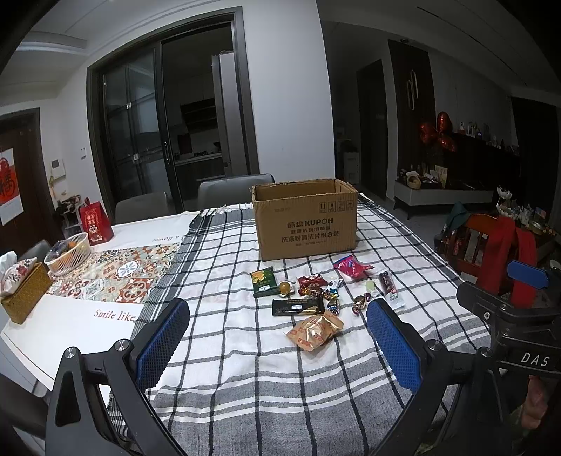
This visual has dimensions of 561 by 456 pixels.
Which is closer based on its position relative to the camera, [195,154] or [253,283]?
[253,283]

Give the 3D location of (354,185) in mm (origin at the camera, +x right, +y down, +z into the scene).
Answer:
(1370, -955, 3599)

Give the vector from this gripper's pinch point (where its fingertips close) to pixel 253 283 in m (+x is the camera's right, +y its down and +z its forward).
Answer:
(-0.049, 0.057, 0.302)

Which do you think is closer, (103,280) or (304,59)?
(103,280)

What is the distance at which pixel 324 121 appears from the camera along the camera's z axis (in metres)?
1.43

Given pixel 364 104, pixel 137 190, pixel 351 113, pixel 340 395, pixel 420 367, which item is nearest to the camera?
pixel 420 367

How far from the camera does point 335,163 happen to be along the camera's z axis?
160.4 centimetres

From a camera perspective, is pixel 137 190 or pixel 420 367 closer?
pixel 420 367

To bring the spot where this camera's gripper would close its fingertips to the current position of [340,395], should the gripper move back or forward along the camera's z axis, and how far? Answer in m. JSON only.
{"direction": "forward", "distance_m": 0.087}

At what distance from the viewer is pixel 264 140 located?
149.1 centimetres

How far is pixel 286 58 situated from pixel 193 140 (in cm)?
288.8

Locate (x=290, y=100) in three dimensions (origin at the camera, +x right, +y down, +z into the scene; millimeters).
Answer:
(90, -1012, 1348)

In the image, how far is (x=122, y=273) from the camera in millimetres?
519

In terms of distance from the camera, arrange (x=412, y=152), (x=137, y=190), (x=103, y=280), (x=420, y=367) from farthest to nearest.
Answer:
(x=412, y=152) > (x=137, y=190) > (x=103, y=280) > (x=420, y=367)

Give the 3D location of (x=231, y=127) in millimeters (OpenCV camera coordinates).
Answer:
(-385, -918, 1587)

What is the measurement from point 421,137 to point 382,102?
0.75 metres

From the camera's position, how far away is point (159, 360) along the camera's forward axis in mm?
71

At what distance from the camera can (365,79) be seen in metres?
2.52

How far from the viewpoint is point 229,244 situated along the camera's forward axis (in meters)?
0.61

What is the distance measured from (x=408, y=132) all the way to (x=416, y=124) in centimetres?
18.1

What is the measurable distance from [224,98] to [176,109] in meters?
2.30

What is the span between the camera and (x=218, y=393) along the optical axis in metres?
0.23

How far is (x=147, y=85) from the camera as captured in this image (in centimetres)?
124.4

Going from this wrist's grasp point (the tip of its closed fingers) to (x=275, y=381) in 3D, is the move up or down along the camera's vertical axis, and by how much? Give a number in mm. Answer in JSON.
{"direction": "down", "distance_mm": 162}

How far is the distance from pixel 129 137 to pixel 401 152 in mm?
3014

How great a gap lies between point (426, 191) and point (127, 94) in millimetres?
3300

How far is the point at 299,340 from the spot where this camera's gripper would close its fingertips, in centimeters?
19.6
